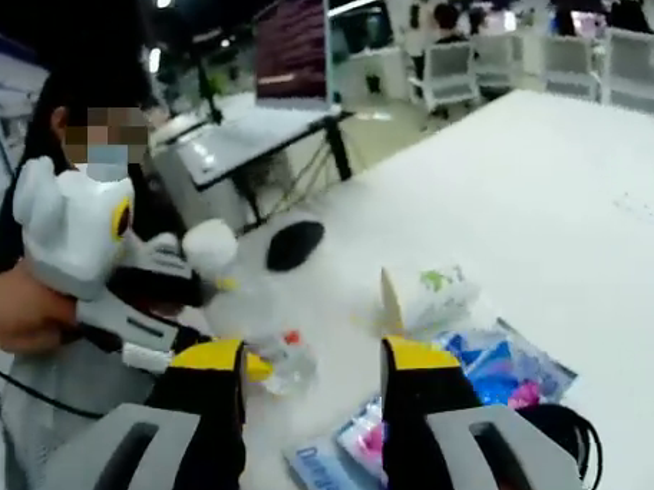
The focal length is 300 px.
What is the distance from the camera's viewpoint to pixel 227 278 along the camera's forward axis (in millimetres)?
189

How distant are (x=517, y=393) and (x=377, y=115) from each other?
3694 mm

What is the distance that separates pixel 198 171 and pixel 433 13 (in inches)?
88.90

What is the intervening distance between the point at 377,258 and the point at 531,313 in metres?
0.20

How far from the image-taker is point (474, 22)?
241.3 centimetres

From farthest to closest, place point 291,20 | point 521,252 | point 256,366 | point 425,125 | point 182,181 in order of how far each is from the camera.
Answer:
point 425,125
point 182,181
point 291,20
point 521,252
point 256,366

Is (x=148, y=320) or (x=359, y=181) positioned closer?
(x=148, y=320)

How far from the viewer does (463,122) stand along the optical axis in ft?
2.24

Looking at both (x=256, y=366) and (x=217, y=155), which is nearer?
(x=256, y=366)

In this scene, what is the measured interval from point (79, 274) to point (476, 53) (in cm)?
269.6

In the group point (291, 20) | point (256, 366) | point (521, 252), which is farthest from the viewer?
point (291, 20)

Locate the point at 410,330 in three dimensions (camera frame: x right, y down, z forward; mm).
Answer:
(74, 76, 256)

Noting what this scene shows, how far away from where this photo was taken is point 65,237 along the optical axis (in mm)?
121

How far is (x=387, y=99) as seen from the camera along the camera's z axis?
3.82 m

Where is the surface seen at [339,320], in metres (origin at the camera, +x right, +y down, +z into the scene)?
(0.014, 0.081, 0.321)

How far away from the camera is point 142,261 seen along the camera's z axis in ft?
0.67

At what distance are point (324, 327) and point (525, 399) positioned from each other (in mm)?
213

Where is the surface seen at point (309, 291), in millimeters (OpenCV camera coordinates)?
(-21, 57, 367)

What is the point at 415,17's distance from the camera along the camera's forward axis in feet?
8.76

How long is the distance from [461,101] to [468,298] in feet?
7.86

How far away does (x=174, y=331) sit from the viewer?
16.7cm

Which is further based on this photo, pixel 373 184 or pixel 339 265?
pixel 373 184

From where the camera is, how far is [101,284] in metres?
0.14
